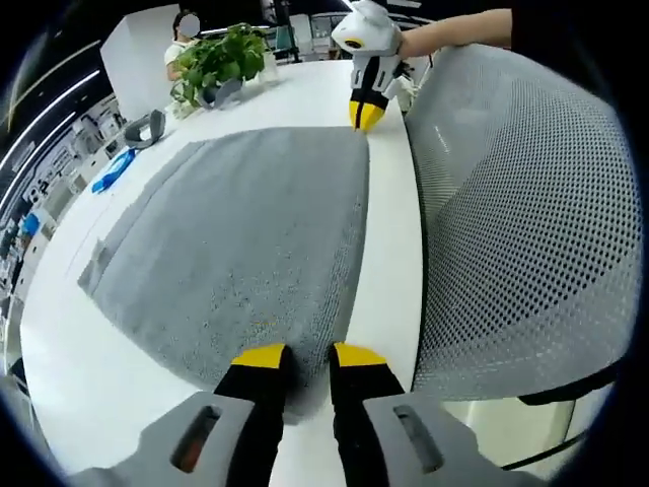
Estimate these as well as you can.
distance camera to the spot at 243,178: 9 in
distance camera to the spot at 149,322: 5 in
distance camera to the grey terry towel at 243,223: 8 in
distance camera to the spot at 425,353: 4 in
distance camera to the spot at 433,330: 5 in
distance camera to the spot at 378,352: 5 in
